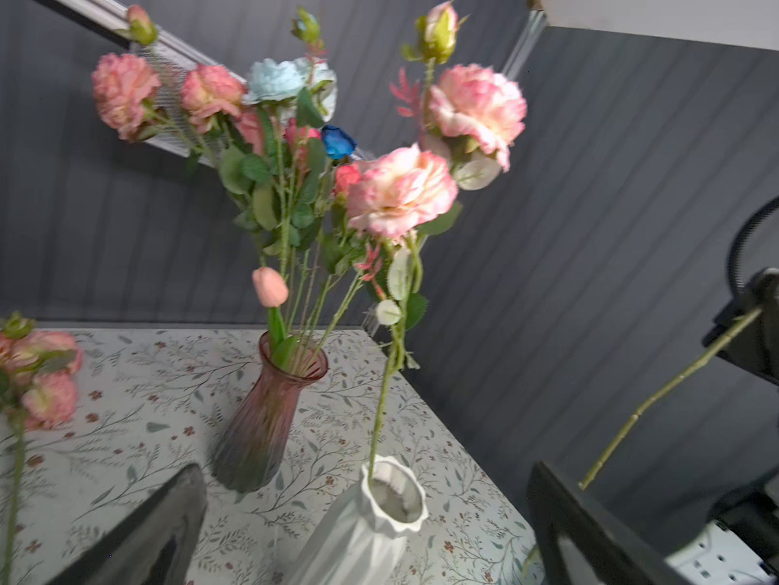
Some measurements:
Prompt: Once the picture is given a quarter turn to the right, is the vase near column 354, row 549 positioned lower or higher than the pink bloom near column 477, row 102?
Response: Higher.

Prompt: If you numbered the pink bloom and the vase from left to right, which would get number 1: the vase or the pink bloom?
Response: The vase.

